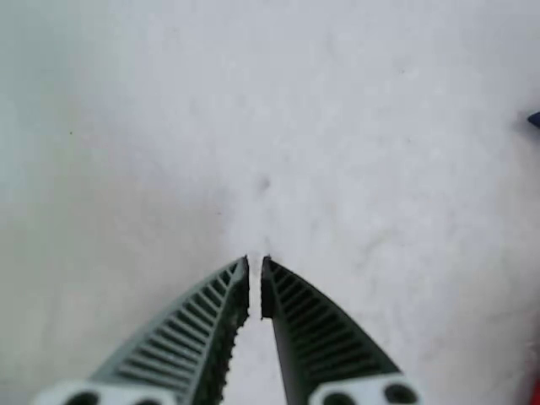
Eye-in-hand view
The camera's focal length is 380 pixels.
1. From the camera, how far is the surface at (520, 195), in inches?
6.4
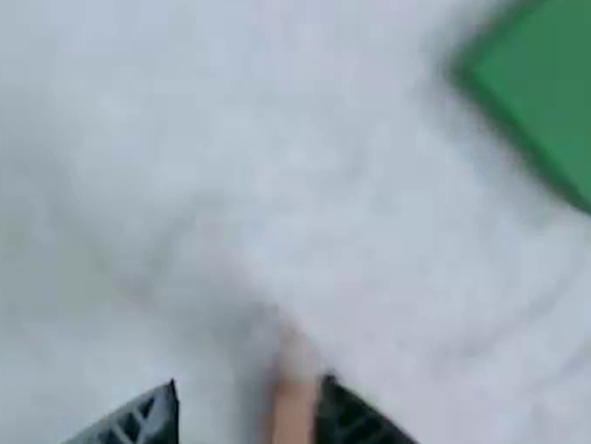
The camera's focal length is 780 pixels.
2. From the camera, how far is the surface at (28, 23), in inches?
5.2
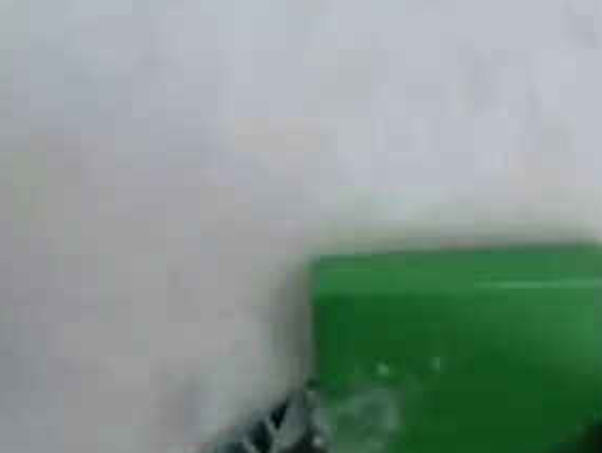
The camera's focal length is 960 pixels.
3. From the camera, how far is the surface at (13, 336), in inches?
4.6
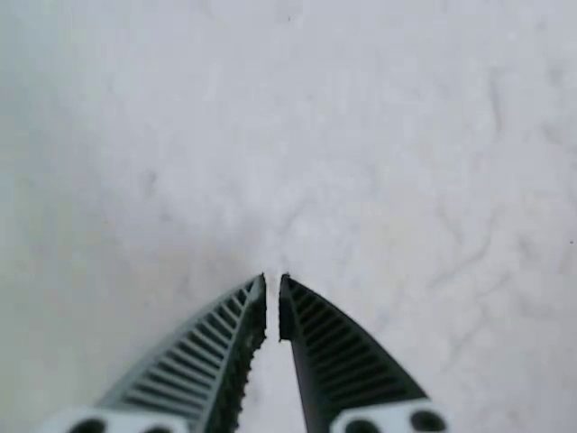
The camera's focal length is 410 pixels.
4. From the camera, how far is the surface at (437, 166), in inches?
6.0
